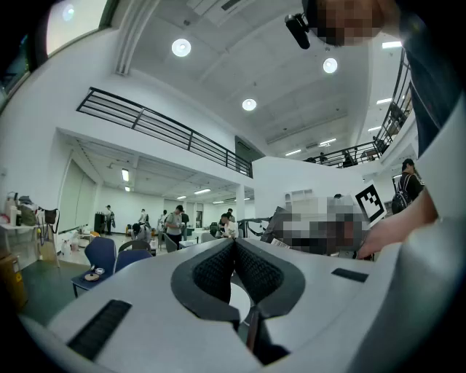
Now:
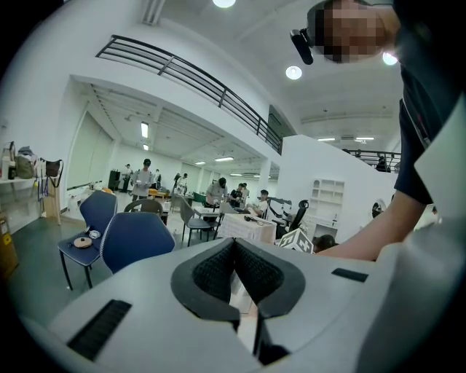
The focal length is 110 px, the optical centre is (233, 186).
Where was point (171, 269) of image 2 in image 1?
on the gripper
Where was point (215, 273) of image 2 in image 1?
on the gripper
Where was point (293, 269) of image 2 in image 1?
on the gripper
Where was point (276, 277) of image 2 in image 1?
on the gripper
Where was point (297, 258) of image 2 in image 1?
on the gripper
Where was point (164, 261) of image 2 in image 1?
on the gripper
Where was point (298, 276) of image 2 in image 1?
on the gripper
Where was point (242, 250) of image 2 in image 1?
on the gripper
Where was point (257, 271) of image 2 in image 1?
on the gripper
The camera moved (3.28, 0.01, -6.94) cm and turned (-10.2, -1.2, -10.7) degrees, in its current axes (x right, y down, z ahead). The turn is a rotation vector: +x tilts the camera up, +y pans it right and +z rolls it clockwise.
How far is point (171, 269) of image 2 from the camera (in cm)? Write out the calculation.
Match in image 1: it moves with the camera, so can't triangulate
Depth by eye ≈ 5.5 cm
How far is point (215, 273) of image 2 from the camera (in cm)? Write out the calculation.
Match in image 1: it moves with the camera, so can't triangulate
Depth by eye ≈ 7.4 cm
